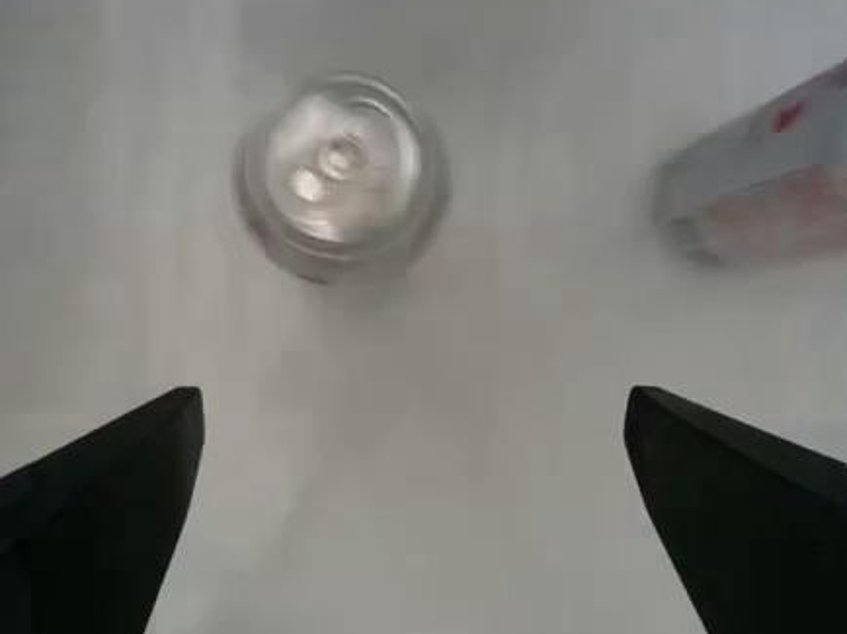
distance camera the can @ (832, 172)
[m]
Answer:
0.20 m
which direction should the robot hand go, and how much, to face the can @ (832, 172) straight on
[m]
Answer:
0.14 m right and 0.03 m up
